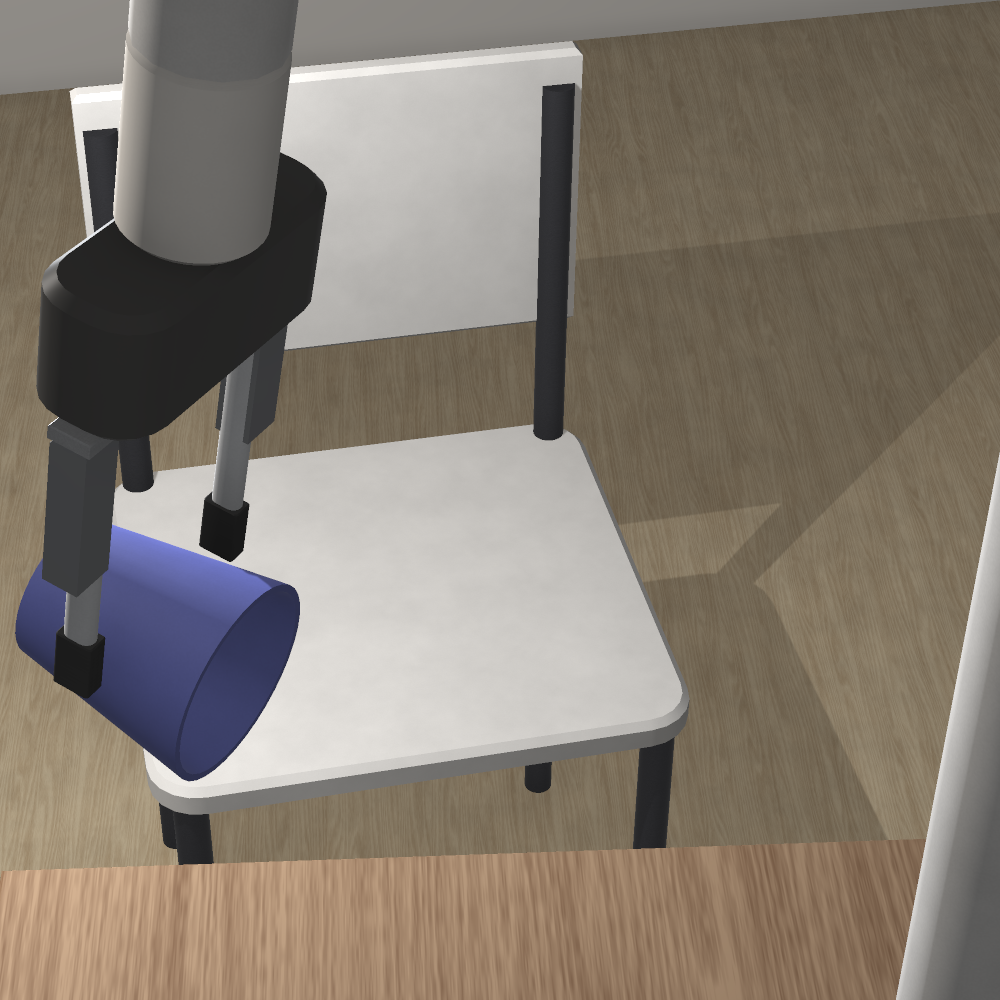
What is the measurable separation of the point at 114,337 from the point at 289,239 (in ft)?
0.271

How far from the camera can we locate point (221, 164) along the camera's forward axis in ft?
2.325

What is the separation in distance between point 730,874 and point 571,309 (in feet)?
3.203

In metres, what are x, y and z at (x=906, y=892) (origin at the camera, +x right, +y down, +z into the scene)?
(0.203, 0.196, 1.152)

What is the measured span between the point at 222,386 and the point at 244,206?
13.6 cm

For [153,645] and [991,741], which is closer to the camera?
[991,741]

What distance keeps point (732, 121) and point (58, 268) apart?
9.612ft

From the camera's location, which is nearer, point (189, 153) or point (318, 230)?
point (189, 153)

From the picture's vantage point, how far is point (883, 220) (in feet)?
10.948

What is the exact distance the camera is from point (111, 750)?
96.92 inches

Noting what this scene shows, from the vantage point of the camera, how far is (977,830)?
69.7 cm

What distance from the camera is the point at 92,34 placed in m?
3.579

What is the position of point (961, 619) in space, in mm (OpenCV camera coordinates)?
(529, 137, 2645)

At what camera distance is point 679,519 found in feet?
9.135

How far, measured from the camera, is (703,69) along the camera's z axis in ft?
12.132

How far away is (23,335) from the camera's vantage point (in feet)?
10.105

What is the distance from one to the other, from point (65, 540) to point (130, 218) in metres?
0.114

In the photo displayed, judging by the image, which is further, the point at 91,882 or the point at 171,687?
the point at 91,882

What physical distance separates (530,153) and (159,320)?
4.176ft

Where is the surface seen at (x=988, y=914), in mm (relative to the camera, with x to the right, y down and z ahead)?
(151, 128, 714)

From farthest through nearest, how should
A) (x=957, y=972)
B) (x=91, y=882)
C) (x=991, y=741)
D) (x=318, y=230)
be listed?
(x=91, y=882) > (x=318, y=230) > (x=957, y=972) > (x=991, y=741)

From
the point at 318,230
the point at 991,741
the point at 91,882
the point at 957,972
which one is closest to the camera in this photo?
the point at 991,741

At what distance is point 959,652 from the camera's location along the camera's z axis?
260.0 centimetres
